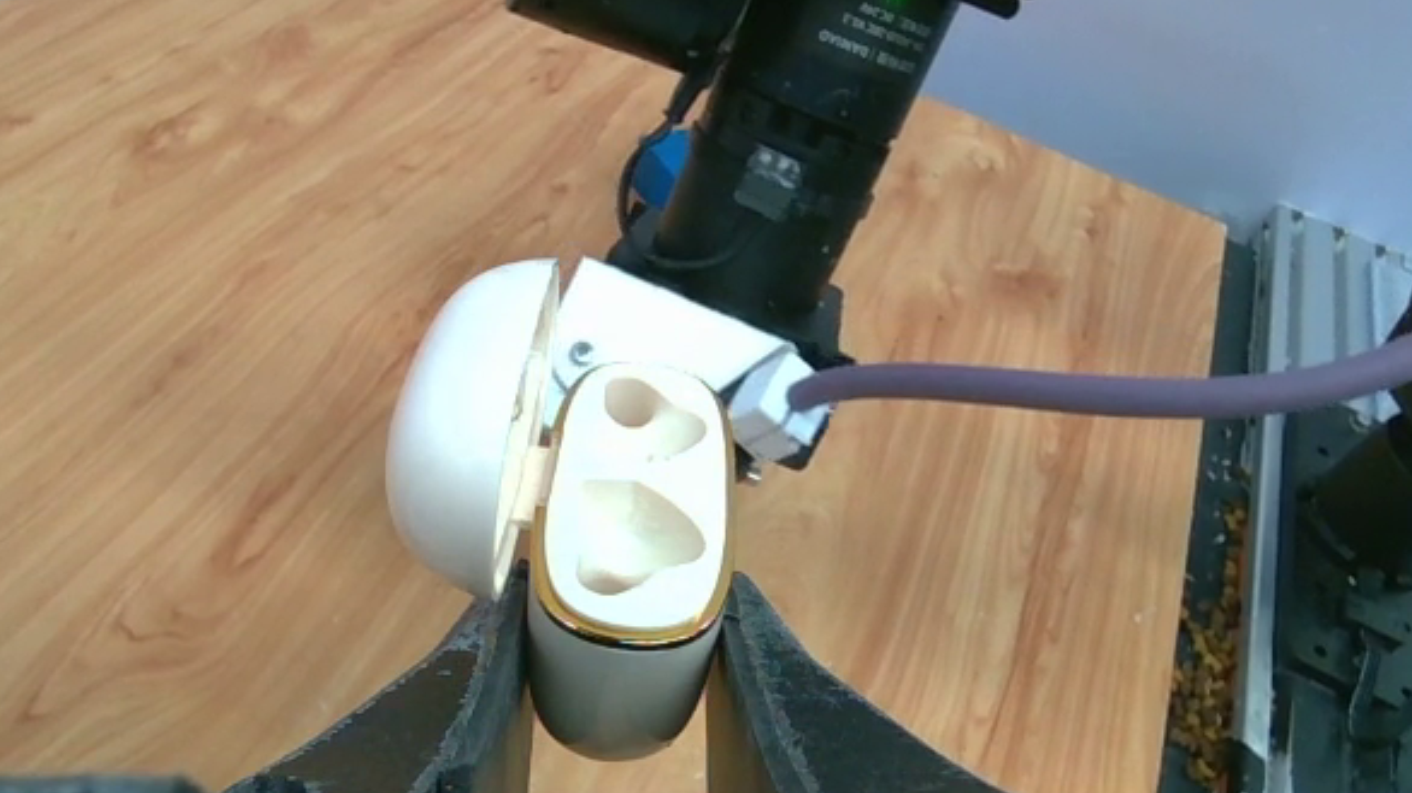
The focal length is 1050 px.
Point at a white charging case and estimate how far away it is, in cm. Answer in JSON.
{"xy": [613, 488], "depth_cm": 12.0}
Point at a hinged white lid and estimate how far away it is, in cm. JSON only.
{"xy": [499, 338], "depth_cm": 11.7}
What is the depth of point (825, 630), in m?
0.430
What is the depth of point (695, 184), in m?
0.307
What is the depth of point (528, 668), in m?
0.120
